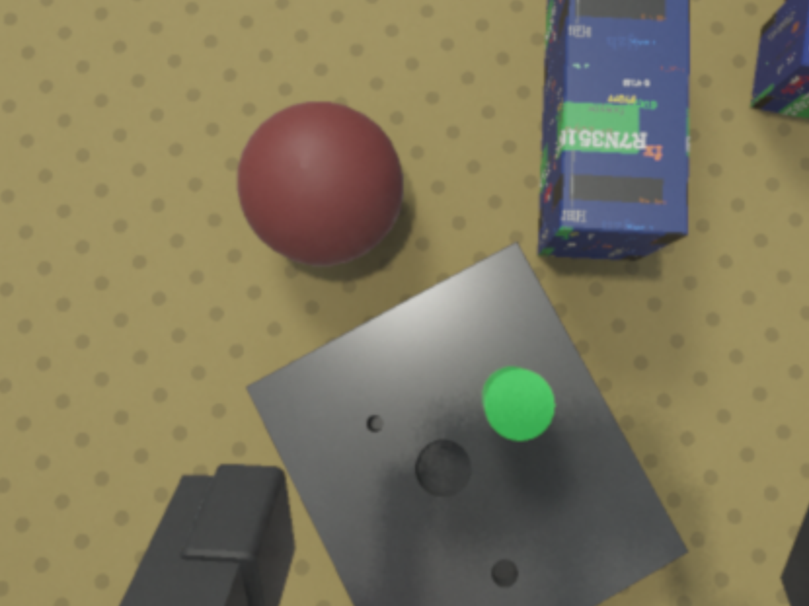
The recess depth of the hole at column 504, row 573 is 1.0 cm.
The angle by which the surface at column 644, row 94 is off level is 0 degrees.
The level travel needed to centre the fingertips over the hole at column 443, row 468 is 2.3 cm.
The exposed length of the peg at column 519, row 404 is 3.3 cm.
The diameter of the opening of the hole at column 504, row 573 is 0.9 cm.
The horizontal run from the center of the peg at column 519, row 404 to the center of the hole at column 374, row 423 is 4.8 cm.
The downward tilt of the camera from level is 84 degrees.
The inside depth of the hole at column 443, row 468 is 0.9 cm.
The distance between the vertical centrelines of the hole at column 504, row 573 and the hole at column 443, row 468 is 4.0 cm.
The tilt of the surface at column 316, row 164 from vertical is 82 degrees.
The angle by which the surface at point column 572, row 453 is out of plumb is 90 degrees.
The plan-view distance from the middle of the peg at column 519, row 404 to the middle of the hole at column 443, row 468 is 3.3 cm.
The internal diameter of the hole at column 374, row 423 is 0.6 cm.
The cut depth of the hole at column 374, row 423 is 1.0 cm.
